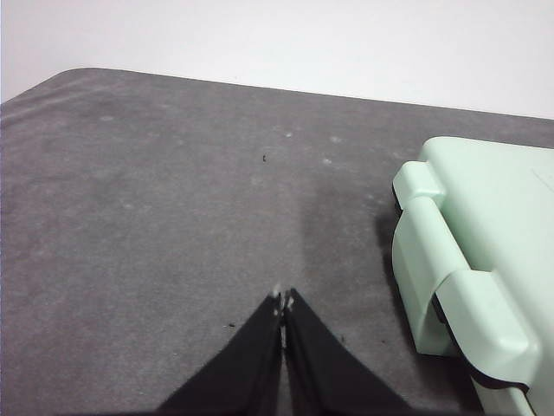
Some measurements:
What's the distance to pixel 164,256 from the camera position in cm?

Approx. 30.1 cm

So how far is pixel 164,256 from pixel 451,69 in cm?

Approx. 58.6 cm

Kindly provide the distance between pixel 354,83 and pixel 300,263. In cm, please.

Approx. 46.1 cm

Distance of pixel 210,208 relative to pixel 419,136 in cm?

Approx. 35.1 cm

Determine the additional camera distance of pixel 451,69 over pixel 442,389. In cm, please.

Approx. 43.2 cm

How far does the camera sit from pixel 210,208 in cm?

Approx. 36.0 cm

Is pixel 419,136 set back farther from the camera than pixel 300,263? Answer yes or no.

Yes

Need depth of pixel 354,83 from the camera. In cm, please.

Approx. 67.7 cm

